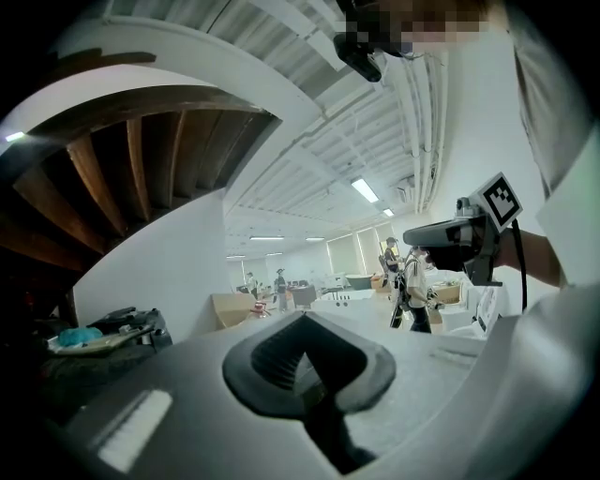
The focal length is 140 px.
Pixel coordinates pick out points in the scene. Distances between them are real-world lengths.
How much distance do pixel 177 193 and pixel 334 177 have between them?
193.9 centimetres

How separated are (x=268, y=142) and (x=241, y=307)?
1700mm

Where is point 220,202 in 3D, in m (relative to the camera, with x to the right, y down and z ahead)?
(-1.064, -0.524, 1.675)

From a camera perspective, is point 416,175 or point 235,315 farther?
point 416,175

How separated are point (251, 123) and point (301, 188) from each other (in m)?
1.45

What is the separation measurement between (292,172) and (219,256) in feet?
4.79

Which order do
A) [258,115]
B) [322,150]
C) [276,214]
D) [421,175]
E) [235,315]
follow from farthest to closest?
[276,214] → [421,175] → [322,150] → [235,315] → [258,115]

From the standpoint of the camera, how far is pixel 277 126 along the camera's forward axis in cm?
92.9

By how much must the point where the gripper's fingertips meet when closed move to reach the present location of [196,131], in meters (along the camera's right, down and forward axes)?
(-0.693, -0.778, 0.540)

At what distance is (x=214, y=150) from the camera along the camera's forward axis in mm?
983

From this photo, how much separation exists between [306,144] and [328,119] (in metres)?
0.58

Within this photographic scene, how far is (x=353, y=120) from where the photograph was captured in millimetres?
1122

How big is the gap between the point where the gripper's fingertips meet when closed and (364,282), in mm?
5440

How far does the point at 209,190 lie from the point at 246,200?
0.85m

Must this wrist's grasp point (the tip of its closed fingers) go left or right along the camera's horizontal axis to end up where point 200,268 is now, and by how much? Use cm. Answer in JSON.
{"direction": "left", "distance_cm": 112.7}

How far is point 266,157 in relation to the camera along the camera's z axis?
1238mm

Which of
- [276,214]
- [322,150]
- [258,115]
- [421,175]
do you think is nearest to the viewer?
[258,115]

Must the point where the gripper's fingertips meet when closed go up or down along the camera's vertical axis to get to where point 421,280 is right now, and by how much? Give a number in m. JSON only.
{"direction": "down", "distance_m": 0.327}

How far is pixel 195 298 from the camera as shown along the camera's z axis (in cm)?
123.8

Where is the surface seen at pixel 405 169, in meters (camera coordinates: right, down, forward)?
(1.852, -1.319, 2.031)

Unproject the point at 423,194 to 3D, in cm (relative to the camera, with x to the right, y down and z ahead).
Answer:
(264.0, -105.3, 243.4)

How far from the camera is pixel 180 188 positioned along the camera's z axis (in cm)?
110.9

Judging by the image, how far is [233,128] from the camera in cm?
85.0

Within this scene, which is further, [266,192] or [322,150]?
[266,192]

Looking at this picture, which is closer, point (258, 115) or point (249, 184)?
point (258, 115)

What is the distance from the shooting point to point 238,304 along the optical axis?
147.4 centimetres

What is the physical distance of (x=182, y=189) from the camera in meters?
1.13
